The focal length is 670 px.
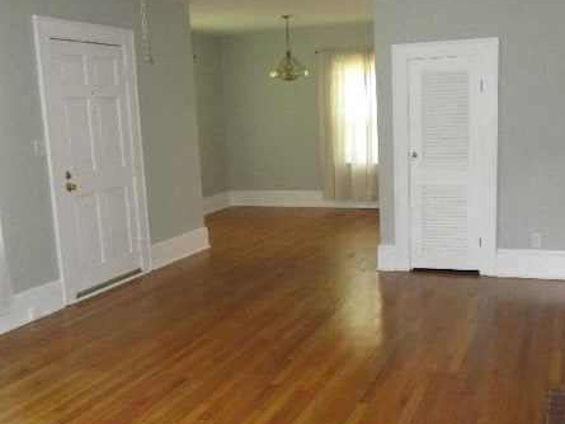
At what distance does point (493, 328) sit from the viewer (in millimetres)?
4209

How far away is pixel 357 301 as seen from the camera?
493 cm

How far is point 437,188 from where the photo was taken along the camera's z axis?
553 centimetres

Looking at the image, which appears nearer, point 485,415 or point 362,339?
point 485,415

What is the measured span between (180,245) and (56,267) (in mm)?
1743

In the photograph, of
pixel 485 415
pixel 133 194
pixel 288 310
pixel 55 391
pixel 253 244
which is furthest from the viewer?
pixel 253 244

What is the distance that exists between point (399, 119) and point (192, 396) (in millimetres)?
3088

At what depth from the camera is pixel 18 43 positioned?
4.82 meters

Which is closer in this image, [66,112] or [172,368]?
[172,368]

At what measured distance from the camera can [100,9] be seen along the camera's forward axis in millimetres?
5647

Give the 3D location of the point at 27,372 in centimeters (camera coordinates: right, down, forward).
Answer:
(-147, 93, 386)

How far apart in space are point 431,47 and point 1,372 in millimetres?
3881

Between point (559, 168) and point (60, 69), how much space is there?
3.90 m

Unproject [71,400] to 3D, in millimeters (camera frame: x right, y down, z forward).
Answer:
(-1082, 968, 3431)

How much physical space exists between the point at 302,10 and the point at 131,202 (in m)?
3.19

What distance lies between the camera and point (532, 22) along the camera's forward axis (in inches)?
200

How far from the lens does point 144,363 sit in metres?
3.90

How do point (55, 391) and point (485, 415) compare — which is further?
point (55, 391)

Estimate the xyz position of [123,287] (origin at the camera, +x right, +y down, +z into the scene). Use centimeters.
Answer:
(-135, 64, 572)

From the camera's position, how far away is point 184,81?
271 inches

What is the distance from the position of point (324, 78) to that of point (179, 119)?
3.15 metres

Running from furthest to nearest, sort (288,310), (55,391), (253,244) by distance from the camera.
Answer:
(253,244)
(288,310)
(55,391)

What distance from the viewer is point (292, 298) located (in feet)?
16.7
